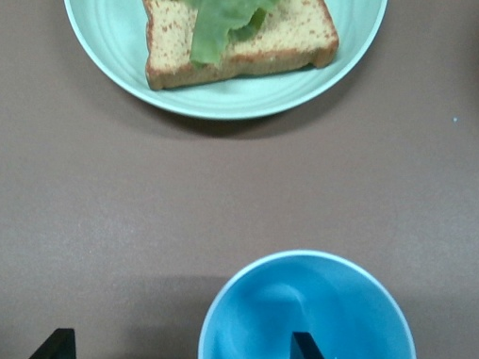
[request] Move the jaws to point at the cup: how far each way? Reply in plain English.
[reply] 6.5 cm to the right and 2.1 cm up to line up with the cup.
[request] How far in front of the tool tip does the cup sit along the tool axis, ignoring sideways offset? Tell me briefly.
[reply] About 2.3 cm.
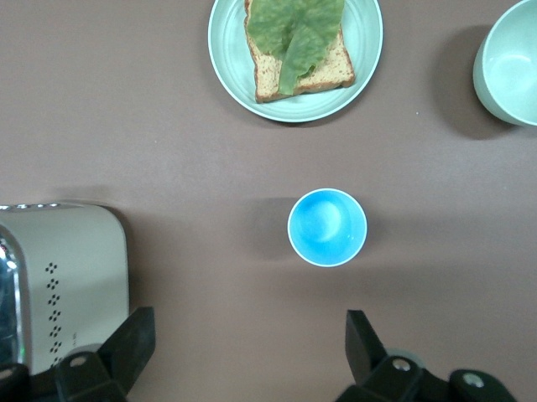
[request] Move the jaws to point at the cup at (327, 224): how far each way? Reply in plain English.
[reply] 7.9 cm to the right and 1.8 cm up to line up with the cup at (327, 224).
[request] How far in front of the tool tip does the cup at (327, 224) sit along the tool axis, ignoring sideways offset? Tell me briefly.
[reply] About 23.6 cm.
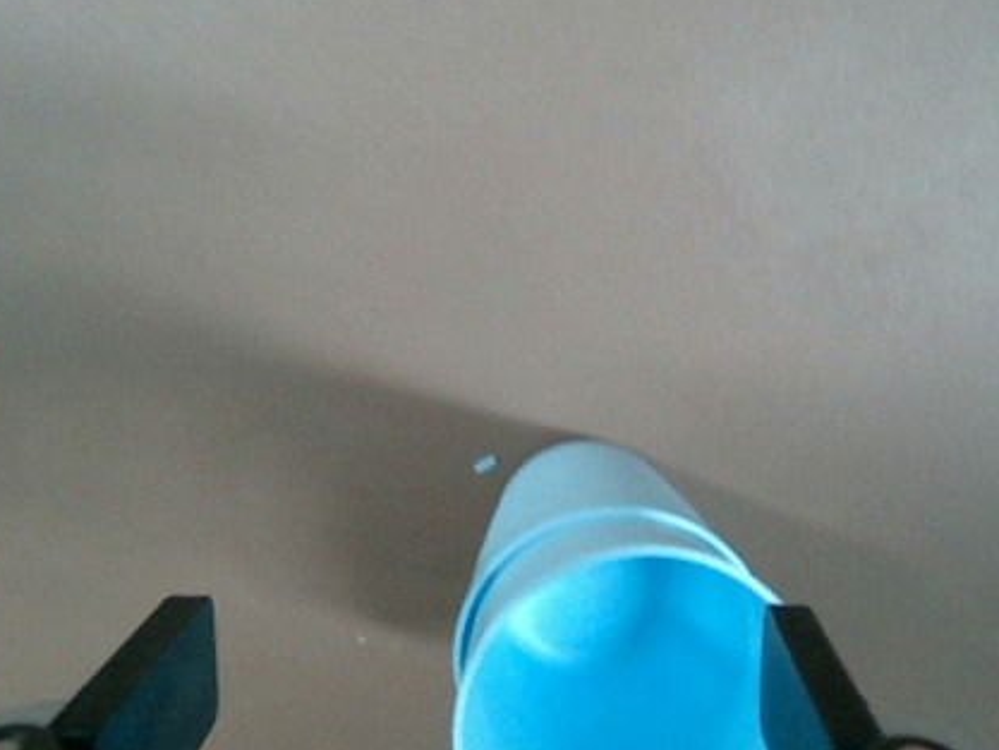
[request] Move the jaws to point at the cup: how far each way? Reply in plain English.
[reply] 2.5 cm to the right and 5.8 cm down to line up with the cup.
[request] How far in front of the tool tip does the cup sit along the tool axis, ignoring sideways offset? Tell me briefly.
[reply] About 6.8 cm.
